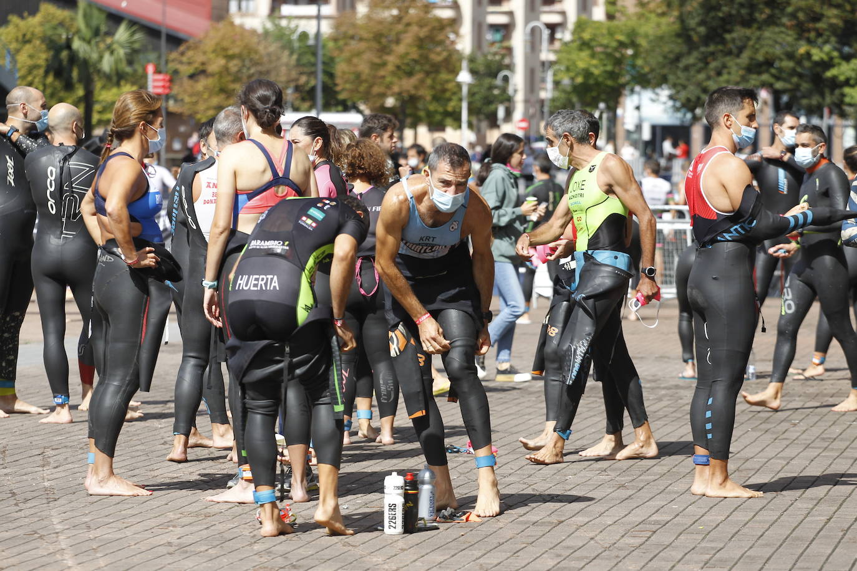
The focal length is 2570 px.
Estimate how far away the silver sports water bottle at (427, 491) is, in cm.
1221.1
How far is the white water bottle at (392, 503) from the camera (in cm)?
1184.4
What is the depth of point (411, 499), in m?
12.023
